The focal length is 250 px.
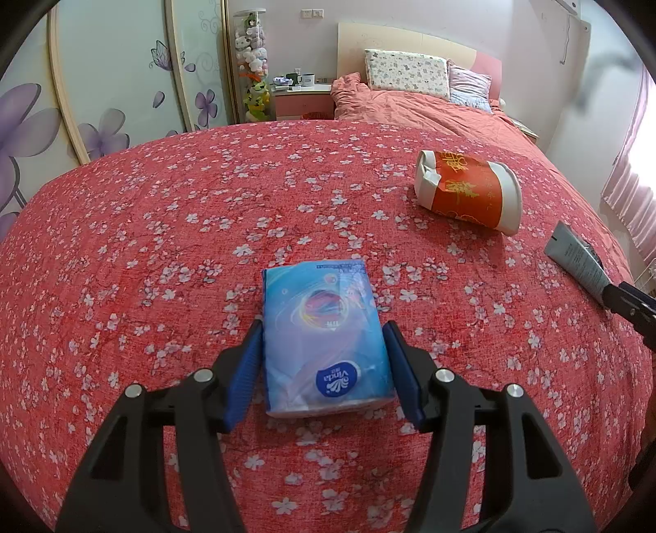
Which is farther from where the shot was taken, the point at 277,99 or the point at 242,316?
the point at 277,99

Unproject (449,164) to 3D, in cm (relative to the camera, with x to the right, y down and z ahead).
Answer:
(10.1, -8.6, 17.7)

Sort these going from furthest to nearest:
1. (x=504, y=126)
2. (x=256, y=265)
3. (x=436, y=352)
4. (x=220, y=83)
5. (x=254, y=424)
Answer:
(x=220, y=83) → (x=504, y=126) → (x=256, y=265) → (x=436, y=352) → (x=254, y=424)

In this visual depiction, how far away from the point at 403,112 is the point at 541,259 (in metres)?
1.271

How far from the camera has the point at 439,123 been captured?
1.075 m

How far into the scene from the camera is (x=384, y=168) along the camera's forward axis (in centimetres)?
22.6

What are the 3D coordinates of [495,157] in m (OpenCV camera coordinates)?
(0.250, -0.165, 0.285)

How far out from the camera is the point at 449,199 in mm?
162

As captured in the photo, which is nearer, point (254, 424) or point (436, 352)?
point (254, 424)

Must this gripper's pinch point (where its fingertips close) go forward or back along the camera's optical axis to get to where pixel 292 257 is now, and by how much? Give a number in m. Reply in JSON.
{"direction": "forward", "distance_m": 0.024}

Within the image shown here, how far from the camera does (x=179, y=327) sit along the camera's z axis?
0.122 meters

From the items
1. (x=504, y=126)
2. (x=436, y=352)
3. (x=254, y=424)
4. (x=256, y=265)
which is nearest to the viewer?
(x=254, y=424)

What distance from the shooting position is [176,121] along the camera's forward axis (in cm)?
101.9

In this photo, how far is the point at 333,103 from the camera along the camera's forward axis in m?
1.477

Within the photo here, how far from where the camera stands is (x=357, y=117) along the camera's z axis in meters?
1.027

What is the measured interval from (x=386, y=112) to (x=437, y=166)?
117.0cm

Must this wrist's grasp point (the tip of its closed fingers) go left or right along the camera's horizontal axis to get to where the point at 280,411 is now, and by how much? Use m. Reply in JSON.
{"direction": "left", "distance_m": 0.018}

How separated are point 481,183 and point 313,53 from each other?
2.060m

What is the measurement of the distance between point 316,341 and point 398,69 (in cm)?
197.4

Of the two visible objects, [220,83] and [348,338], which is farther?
[220,83]

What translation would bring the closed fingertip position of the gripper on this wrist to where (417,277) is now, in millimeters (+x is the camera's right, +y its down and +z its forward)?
(56, -29, 17)

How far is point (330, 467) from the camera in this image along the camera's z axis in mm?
84

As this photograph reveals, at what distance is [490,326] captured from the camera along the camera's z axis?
126 mm

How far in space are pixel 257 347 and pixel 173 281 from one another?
84 mm

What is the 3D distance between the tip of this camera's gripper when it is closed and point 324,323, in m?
0.031

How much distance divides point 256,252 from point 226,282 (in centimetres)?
2.8

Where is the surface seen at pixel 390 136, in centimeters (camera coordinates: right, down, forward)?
(8.0, -16.8, 28.2)
